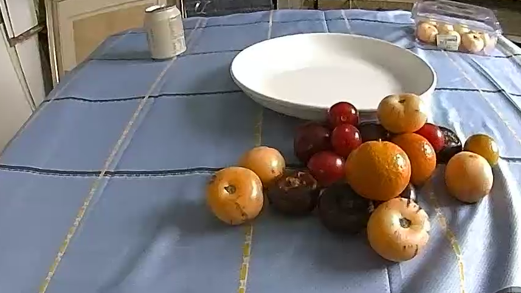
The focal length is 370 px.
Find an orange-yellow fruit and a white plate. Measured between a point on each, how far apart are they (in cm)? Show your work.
Orange-yellow fruit: pixel (376, 168), depth: about 24.8 cm
White plate: pixel (295, 75), depth: about 48.4 cm
Gap across the image: about 14.5 cm
Depth gap = 48.4 - 24.8 = 23.6 cm
Distance = sqrt(gap across the image^2 + depth gap^2) = sqrt(14.5^2 + 23.6^2) = 27.7 cm
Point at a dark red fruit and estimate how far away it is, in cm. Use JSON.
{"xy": [326, 165], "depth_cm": 30.3}
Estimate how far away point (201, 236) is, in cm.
28.8
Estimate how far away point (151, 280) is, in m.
0.257
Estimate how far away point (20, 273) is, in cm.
26.2
